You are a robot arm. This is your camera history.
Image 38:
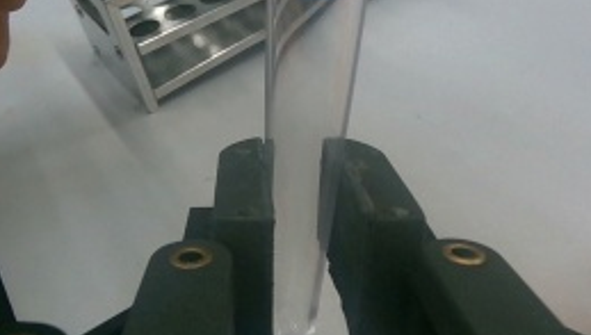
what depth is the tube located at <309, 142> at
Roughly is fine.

74 mm

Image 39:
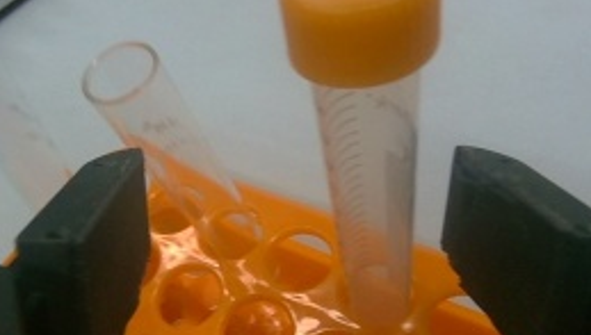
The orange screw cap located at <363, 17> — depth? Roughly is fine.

62 mm

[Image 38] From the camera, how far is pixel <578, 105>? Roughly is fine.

254 mm

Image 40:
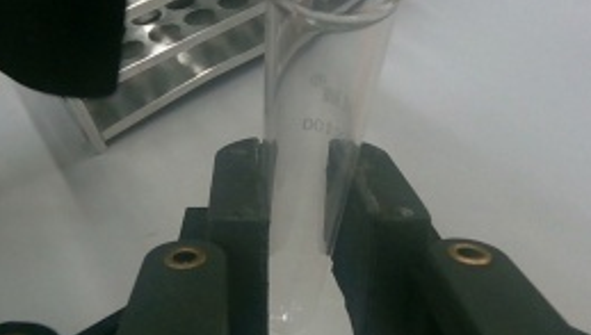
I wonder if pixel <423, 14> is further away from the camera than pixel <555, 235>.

yes

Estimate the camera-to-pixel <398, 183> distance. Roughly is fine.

88 mm

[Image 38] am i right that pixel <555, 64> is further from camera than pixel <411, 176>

yes

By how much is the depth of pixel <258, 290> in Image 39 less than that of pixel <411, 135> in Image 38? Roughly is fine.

123 mm

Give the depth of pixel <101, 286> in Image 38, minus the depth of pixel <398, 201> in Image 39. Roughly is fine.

116 mm

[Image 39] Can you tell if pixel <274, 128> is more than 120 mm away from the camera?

yes

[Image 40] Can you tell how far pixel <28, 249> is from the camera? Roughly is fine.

236 mm

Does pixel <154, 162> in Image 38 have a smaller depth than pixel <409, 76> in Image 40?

yes

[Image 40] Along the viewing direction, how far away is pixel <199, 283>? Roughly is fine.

66 mm

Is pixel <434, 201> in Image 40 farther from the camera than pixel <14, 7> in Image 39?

no

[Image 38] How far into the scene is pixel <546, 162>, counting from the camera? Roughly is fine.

230 mm

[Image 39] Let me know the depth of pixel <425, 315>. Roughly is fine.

118 mm

